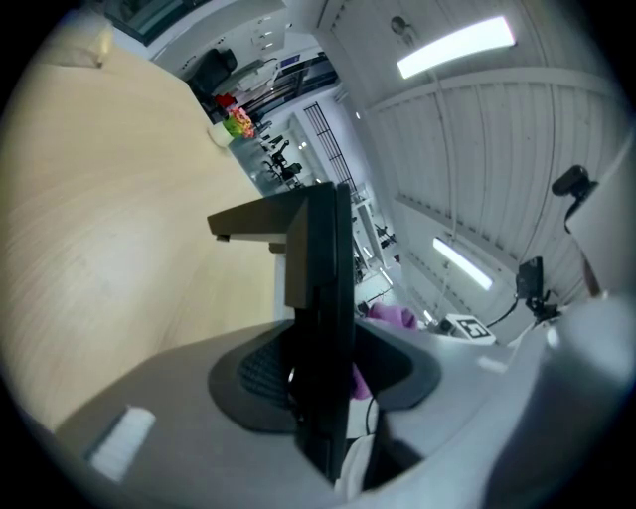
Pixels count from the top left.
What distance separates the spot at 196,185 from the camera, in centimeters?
It's roughly 30.8 cm from the lens.
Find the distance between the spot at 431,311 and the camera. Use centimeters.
Close to 363.2 cm.
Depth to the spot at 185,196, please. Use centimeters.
Roughly 25.8 cm.
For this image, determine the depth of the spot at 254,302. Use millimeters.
The camera is 329 mm from the spot at 254,302.
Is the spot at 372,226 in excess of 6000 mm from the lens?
Nope.
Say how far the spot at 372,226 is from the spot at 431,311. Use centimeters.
About 333.8 cm apart.
